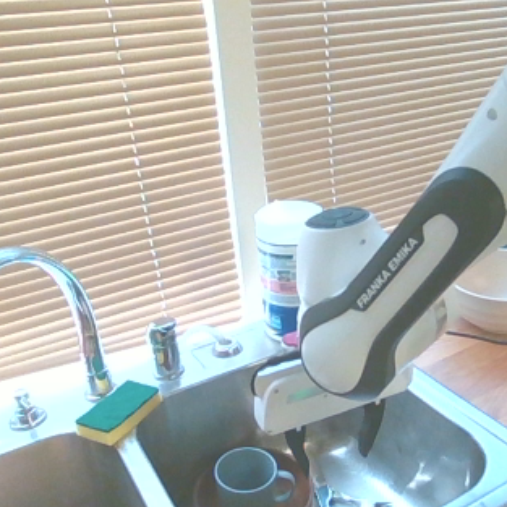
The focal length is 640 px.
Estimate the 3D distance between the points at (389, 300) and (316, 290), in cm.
15.7
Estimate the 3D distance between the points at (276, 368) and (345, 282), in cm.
14.3
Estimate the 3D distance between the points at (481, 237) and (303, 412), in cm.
36.8
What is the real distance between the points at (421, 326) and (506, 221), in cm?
16.4
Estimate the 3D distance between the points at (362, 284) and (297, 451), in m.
0.33
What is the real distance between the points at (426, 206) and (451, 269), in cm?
5.2
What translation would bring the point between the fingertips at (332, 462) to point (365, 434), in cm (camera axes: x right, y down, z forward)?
4.1, -4.1, -1.6
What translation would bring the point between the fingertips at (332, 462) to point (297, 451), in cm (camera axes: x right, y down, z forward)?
-4.6, -3.1, -5.1
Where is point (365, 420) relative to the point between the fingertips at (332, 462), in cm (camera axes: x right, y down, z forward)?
4.0, -6.3, -2.7
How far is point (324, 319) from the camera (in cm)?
58.2
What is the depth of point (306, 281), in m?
0.68
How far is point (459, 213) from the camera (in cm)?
48.1
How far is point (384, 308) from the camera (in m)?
0.54
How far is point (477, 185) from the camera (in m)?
0.48
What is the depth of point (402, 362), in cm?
58.5
